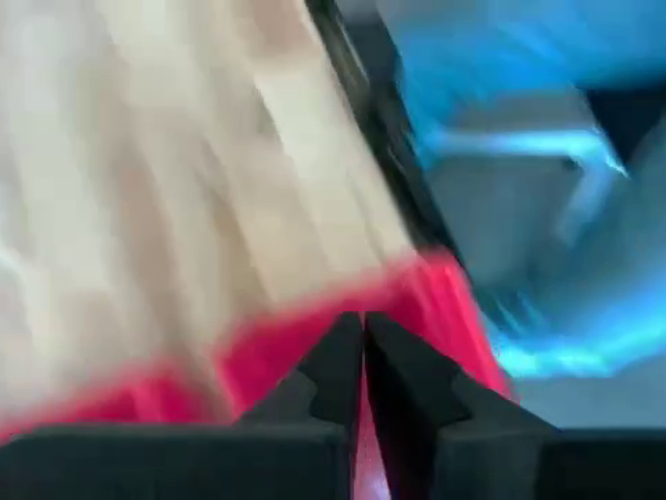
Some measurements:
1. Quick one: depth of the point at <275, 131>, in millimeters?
301 mm
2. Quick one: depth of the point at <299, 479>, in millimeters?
34 mm
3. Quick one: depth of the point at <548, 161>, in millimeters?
1052 mm
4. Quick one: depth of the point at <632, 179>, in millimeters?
518 mm
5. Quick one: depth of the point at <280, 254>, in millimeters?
282 mm
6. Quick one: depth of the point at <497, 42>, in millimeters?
524 mm
